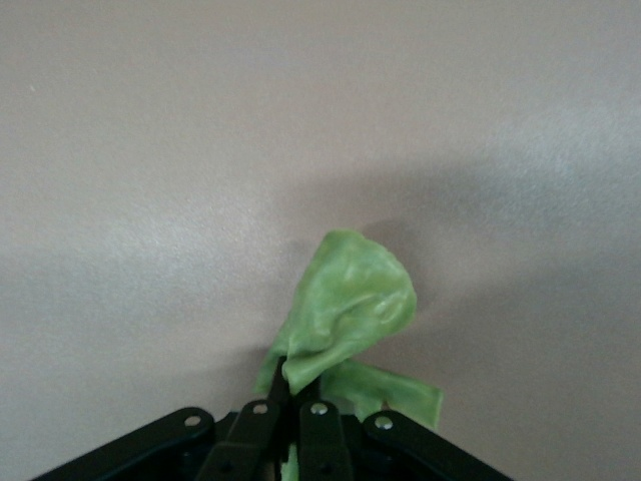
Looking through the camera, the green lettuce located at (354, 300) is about 139 mm away.
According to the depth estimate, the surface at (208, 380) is 170 mm from the camera.
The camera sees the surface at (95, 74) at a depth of 164 mm.
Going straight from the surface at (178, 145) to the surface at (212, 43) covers 45 mm.
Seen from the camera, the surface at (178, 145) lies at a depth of 165 mm.
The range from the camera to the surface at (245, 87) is 162 mm.
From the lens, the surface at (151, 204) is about 167 mm away.
